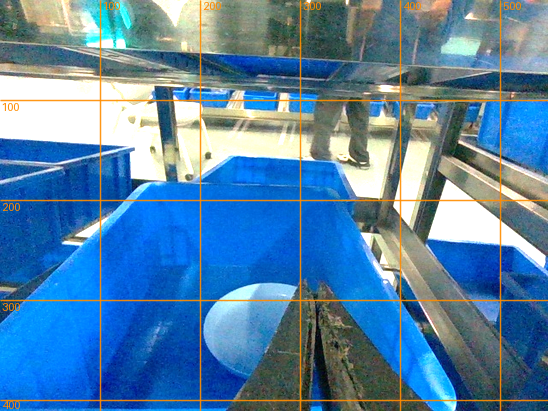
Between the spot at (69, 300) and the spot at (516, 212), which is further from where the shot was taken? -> spot at (516, 212)
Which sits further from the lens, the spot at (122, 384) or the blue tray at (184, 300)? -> blue tray at (184, 300)
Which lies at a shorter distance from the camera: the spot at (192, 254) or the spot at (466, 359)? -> spot at (466, 359)
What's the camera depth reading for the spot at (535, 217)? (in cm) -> 56.1
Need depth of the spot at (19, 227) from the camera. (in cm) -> 63.0
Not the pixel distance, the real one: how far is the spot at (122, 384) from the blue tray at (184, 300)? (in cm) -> 16.8
